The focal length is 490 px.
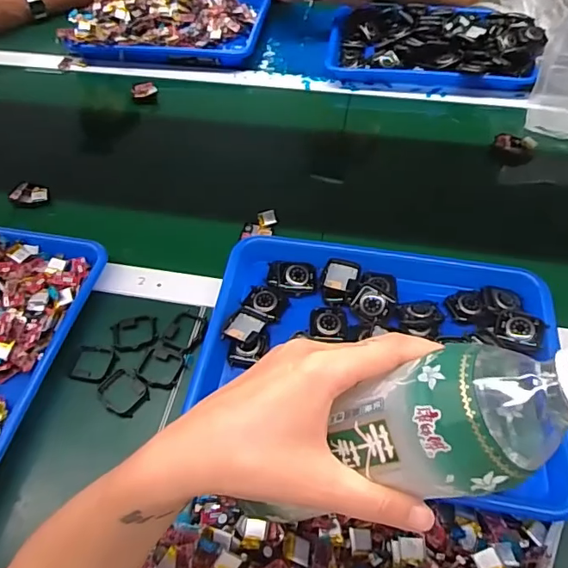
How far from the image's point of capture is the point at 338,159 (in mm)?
1200

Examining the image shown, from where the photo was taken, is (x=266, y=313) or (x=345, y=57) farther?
(x=345, y=57)

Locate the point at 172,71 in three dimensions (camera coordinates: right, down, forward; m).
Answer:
(-0.195, -0.371, 0.865)

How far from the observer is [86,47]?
882 mm

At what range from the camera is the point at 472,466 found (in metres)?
0.195

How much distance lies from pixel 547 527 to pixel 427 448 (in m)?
0.274

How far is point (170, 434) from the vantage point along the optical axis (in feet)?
0.825

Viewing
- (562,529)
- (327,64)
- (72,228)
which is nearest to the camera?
(562,529)

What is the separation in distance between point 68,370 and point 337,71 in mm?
601

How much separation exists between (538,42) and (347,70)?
0.290 meters

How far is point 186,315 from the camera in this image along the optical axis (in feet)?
1.742

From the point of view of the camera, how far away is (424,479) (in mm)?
210

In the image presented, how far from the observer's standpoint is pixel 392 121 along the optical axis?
794 mm

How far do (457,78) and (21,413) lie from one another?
28.65 inches

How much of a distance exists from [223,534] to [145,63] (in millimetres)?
774

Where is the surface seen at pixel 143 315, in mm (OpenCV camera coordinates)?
(-154, 34, 541)

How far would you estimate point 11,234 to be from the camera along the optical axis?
59.7cm

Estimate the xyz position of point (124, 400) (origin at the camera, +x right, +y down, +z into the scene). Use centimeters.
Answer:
(-15.5, 11.3, 48.0)

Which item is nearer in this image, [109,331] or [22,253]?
[109,331]

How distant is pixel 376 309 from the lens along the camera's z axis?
0.493 m

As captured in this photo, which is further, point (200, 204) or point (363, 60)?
point (200, 204)

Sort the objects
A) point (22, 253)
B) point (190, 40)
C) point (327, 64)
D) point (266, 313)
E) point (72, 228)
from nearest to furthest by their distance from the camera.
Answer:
point (266, 313) < point (22, 253) < point (72, 228) < point (327, 64) < point (190, 40)

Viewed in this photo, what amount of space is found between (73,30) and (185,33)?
204 millimetres
